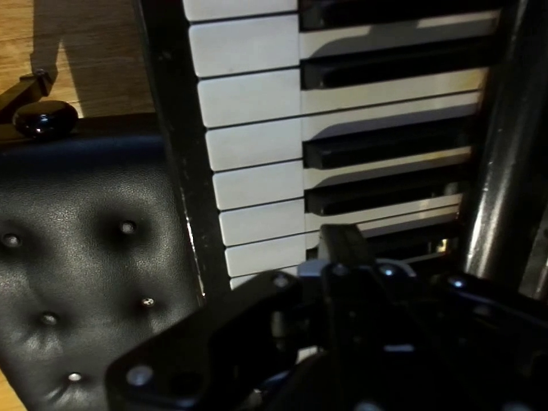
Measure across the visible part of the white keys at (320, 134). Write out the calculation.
Physical size ≈ 14.4 cm
Edges: (208, 151), (474, 112)
Size in pixels = √((474 - 208)² + (151 - 112)²) = 269 px
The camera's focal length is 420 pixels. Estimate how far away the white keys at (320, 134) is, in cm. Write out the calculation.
Depth = focal length · physical size / size in pixels = 420 · 14.4 / 269 = 22.5 cm
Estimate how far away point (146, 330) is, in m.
0.649
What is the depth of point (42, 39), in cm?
84.5
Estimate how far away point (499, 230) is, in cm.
23.6
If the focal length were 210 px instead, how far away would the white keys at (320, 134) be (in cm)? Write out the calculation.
Depth = focal length · physical size / size in pixels = 210 · 14.4 / 269 = 11.2 cm
